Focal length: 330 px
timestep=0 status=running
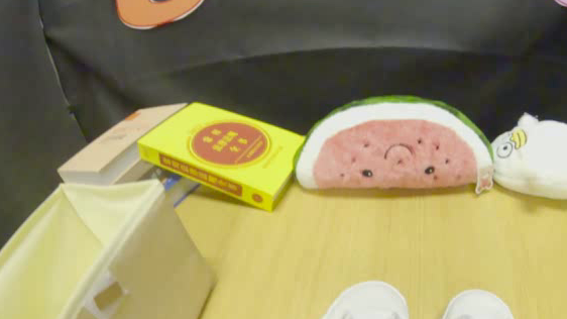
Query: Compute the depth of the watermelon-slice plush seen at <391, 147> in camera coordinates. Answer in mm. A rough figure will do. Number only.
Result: 433
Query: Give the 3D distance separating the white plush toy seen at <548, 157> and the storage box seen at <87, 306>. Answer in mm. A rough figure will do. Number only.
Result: 568
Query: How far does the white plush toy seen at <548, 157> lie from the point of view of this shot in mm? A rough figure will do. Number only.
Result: 359
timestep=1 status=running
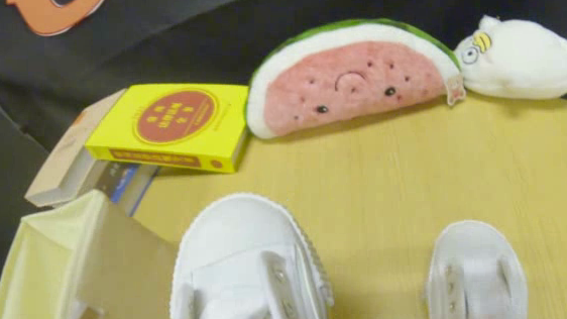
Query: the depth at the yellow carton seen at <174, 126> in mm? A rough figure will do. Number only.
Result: 491
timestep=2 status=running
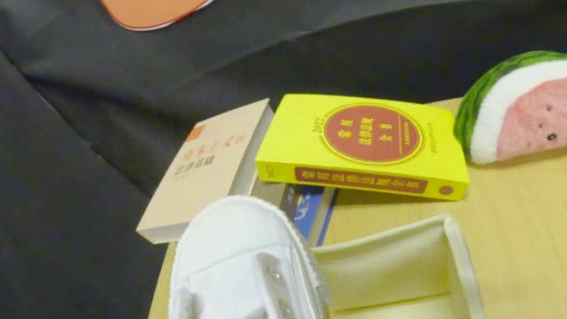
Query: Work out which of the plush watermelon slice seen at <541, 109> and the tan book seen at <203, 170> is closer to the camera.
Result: plush watermelon slice
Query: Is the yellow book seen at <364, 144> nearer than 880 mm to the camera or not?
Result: Yes.
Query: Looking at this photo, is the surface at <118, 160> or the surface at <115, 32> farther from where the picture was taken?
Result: surface at <118, 160>
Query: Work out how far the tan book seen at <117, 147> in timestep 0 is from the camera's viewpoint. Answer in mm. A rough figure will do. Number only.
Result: 560
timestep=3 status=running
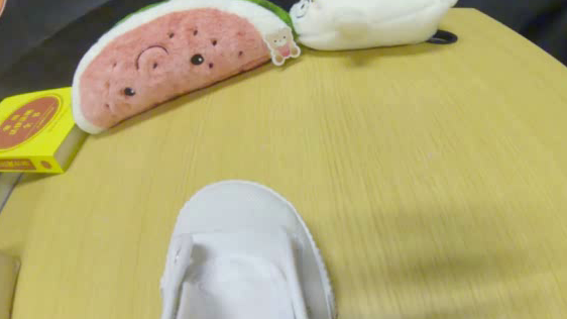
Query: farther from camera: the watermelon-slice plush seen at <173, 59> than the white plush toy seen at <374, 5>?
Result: Yes.
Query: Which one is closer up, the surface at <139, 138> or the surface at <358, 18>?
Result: surface at <358, 18>
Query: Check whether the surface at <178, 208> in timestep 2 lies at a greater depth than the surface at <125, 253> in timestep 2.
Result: No.
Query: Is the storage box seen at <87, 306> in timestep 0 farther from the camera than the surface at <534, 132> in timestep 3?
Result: No.
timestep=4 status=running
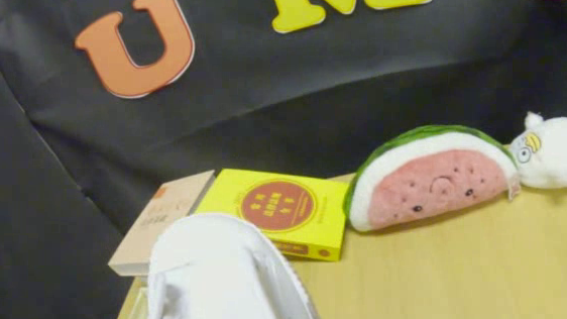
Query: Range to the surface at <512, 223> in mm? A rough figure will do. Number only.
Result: 425
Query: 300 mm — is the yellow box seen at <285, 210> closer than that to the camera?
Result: No.
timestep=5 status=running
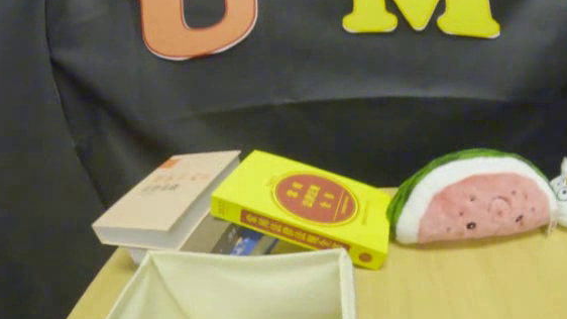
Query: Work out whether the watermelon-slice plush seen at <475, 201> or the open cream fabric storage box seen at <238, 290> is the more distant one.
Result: watermelon-slice plush
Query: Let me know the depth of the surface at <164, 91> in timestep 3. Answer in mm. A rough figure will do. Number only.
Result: 370
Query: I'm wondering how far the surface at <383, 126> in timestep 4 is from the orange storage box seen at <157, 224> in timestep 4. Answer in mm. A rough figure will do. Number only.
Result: 568
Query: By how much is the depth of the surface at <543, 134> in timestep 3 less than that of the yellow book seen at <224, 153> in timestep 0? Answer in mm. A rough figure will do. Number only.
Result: 321
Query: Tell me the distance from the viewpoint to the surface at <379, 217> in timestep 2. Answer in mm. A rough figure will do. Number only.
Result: 397
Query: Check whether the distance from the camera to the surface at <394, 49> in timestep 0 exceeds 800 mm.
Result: No.
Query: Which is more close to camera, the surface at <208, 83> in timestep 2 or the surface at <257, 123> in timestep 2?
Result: surface at <257, 123> in timestep 2
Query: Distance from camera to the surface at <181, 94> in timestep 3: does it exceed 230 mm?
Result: Yes.
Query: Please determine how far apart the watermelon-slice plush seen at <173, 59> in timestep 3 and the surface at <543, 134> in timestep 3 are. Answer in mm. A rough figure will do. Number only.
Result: 382
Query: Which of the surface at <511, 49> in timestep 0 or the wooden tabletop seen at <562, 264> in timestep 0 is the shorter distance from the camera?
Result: wooden tabletop seen at <562, 264> in timestep 0
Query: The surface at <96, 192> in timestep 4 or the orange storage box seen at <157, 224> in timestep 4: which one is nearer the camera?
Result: orange storage box seen at <157, 224> in timestep 4
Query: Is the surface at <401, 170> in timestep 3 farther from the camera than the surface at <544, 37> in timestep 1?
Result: No.
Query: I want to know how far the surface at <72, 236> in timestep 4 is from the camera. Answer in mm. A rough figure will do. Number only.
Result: 836
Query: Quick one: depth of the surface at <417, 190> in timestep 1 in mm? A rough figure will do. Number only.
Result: 341
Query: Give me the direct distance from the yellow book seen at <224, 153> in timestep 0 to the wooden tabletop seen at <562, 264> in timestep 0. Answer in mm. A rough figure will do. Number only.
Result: 544
